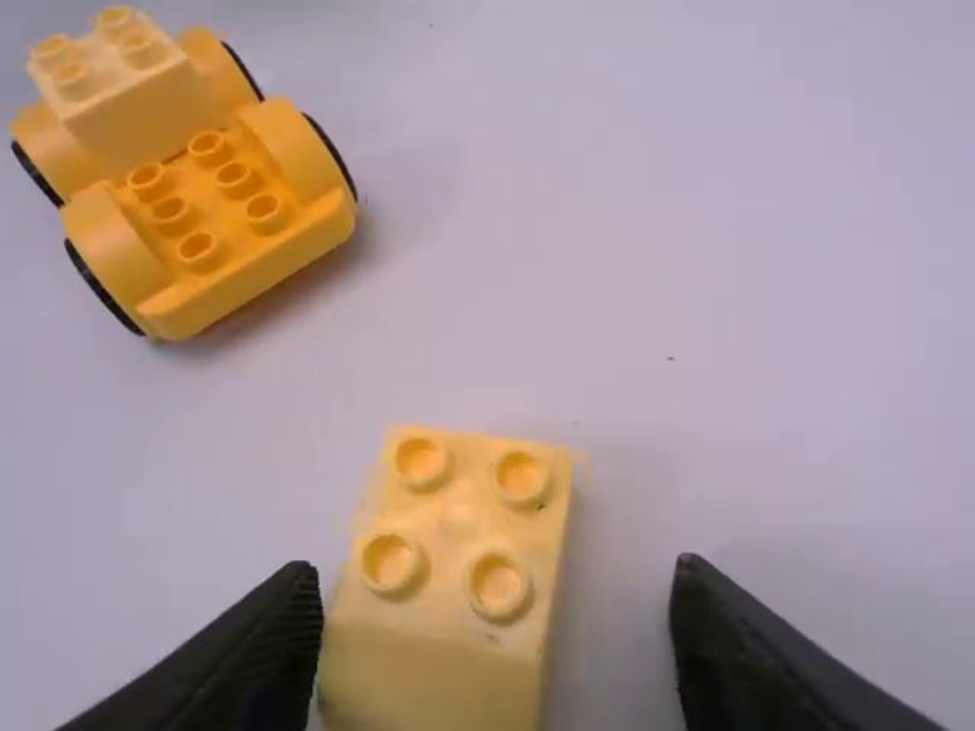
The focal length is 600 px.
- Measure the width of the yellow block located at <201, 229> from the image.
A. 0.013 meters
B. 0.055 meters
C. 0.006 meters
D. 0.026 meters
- B
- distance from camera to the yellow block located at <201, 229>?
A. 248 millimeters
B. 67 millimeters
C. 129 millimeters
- C
